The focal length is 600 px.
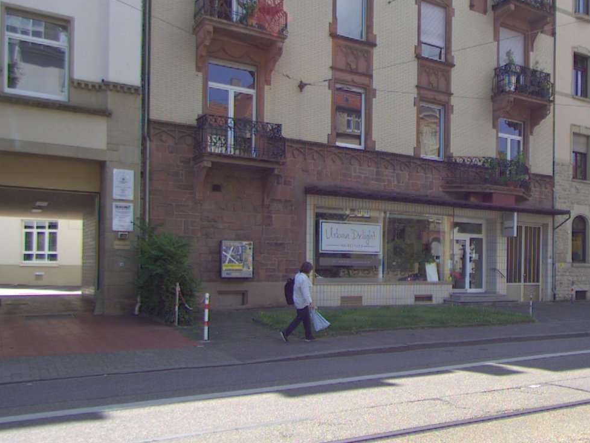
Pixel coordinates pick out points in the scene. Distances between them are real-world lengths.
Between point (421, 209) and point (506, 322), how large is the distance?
7.11 meters

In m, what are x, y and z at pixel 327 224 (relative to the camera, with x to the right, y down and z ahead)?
(1.07, 0.09, 19.28)

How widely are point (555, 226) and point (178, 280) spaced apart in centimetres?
1685

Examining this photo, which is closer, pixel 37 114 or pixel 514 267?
pixel 37 114

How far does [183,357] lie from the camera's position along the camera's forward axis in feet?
32.1

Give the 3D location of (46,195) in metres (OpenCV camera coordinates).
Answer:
(-7.65, -0.74, 20.01)

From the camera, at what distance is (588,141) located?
25.2 meters

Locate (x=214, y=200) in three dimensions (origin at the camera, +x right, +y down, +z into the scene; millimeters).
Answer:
(-2253, -560, 17760)

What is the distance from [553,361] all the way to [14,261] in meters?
34.8

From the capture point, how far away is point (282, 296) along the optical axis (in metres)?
12.0

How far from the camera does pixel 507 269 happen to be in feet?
76.3

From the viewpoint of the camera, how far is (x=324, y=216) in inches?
932

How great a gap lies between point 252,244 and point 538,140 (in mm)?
13275

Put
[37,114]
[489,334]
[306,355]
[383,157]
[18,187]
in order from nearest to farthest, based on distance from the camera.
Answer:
[306,355]
[489,334]
[37,114]
[18,187]
[383,157]

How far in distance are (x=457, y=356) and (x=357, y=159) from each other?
36.3ft

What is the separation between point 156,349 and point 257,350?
1654mm

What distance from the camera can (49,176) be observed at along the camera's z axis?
16.7m

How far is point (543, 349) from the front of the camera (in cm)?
1028

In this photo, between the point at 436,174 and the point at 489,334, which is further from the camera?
the point at 436,174

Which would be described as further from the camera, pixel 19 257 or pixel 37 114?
pixel 19 257

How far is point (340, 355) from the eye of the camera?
33.4 feet

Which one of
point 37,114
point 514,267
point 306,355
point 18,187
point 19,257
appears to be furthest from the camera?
point 19,257

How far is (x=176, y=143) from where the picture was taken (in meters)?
17.4
